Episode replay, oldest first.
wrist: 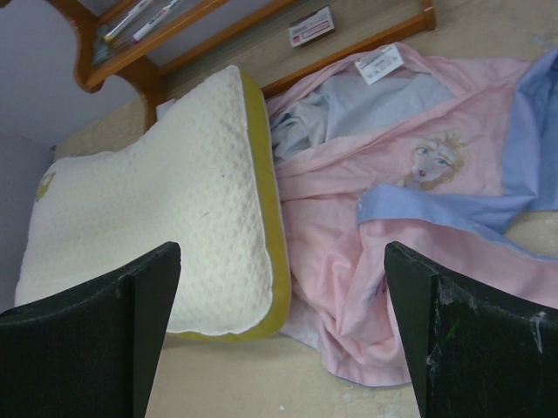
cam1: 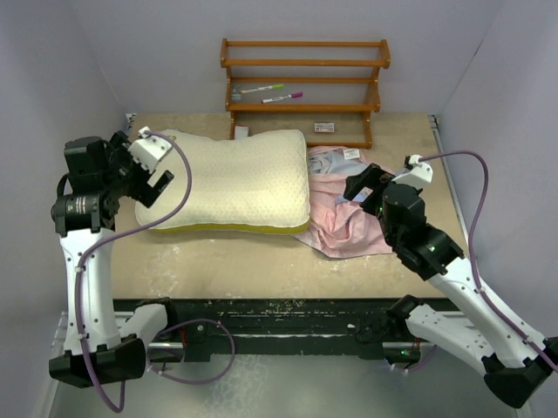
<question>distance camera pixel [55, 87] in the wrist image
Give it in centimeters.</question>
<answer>69.5 cm.</answer>
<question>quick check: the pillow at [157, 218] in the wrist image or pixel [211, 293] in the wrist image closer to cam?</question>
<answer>Pixel [211, 293] in the wrist image.</answer>
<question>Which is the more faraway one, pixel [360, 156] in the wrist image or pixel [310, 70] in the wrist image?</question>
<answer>Pixel [310, 70] in the wrist image.</answer>
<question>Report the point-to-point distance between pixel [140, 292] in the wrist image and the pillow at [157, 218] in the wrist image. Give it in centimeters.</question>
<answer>37.3 cm.</answer>
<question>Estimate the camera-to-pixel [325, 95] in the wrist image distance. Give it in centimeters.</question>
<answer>45.8 cm.</answer>
